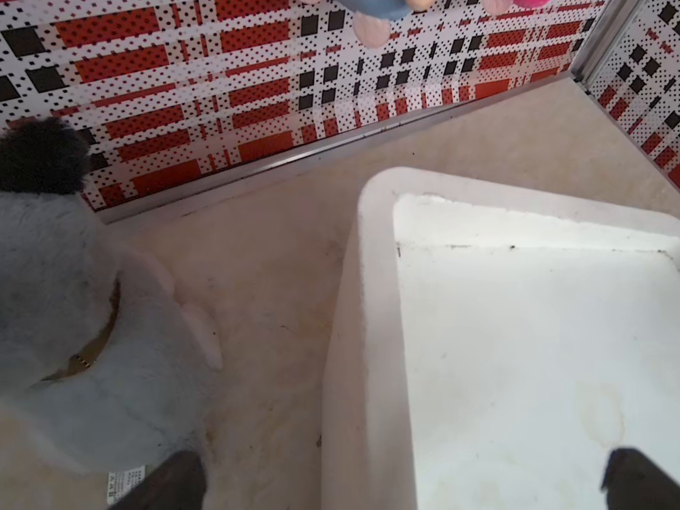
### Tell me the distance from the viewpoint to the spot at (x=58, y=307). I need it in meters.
I'd estimate 0.245 meters.

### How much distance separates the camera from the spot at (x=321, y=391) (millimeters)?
The camera is 406 millimeters from the spot at (x=321, y=391).

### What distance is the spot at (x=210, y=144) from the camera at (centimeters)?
The depth is 51.5 centimeters.

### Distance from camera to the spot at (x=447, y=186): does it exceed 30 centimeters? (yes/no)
no

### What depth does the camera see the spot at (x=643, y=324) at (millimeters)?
It's roughly 194 millimeters from the lens.

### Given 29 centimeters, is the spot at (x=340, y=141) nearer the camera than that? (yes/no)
no

